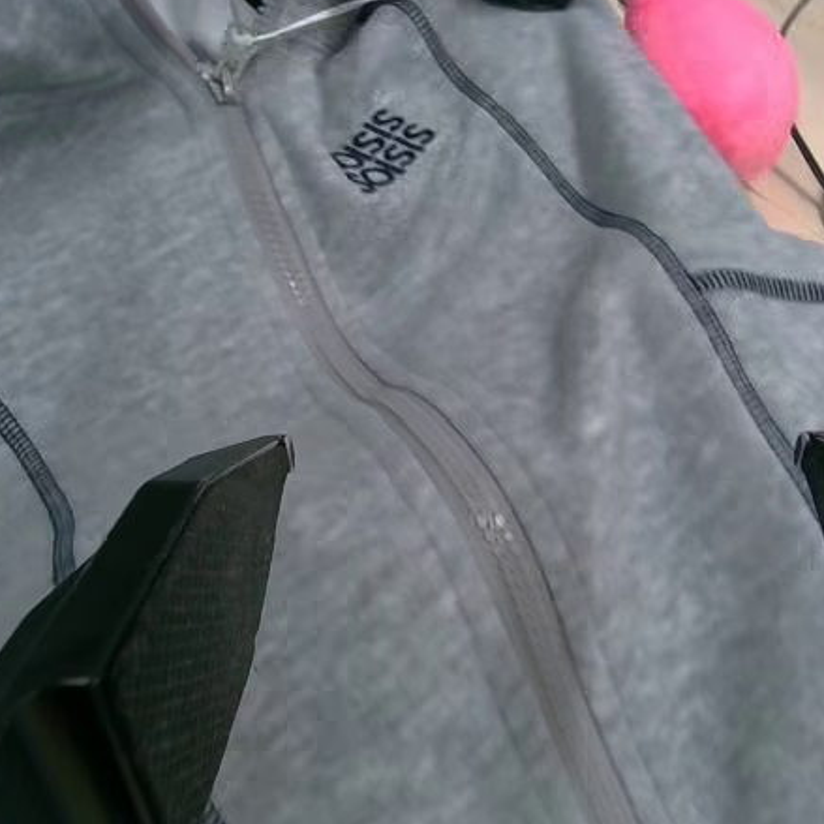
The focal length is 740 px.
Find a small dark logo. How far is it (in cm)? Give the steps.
Location: (380, 151)
Edges: (349, 180), (410, 122)
Apparent size = sqrt((410 - 349)^2 + (180 - 122)^2) = 84 px
Real size ≈ 3.0 cm
Depth = focal length * real size / apparent size = 740 * 3.0 / 84 = 26.4 cm
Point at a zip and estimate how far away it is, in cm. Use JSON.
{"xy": [410, 428], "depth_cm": 19.2}
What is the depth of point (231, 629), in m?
0.081
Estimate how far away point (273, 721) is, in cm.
15.2
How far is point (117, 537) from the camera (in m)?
0.069
